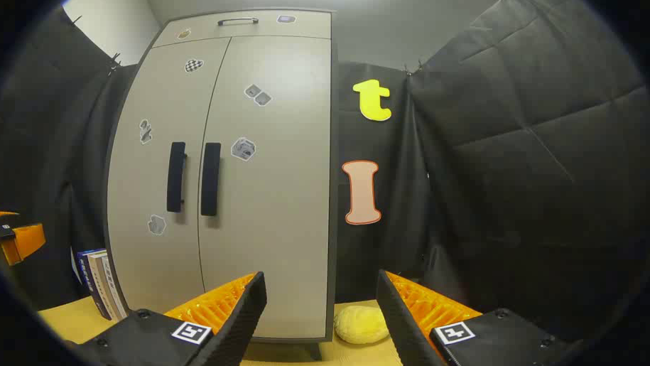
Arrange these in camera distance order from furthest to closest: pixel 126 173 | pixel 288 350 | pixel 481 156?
1. pixel 481 156
2. pixel 288 350
3. pixel 126 173

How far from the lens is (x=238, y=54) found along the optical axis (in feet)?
1.394

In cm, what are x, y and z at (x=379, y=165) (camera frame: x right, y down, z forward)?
(24.5, -9.0, 100.2)

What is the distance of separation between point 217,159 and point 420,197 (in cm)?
87.6

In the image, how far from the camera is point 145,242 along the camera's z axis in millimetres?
373

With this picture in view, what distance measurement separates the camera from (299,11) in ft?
1.504

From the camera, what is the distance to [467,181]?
2.392 feet

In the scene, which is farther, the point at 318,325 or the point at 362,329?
the point at 362,329

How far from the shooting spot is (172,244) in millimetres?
387

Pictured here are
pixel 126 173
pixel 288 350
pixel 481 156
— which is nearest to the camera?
pixel 126 173

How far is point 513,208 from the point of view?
540 mm

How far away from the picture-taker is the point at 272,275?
0.402 meters

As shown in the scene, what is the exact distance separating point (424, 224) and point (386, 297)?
38.11 inches

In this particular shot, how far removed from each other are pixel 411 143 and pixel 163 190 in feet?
3.159

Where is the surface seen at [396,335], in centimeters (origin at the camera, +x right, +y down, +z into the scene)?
(3.8, 9.3, 9.2)

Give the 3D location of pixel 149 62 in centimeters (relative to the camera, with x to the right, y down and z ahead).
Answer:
(-47.1, -36.5, 39.1)

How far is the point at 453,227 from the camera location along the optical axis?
79.7 cm

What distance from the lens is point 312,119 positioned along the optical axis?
1.435 ft

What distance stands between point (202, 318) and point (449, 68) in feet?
3.495

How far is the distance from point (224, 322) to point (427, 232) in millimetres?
1064

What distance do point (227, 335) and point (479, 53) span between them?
3.274 ft

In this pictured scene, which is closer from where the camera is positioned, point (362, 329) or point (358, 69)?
point (362, 329)

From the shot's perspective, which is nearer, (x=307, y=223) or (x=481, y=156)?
(x=307, y=223)
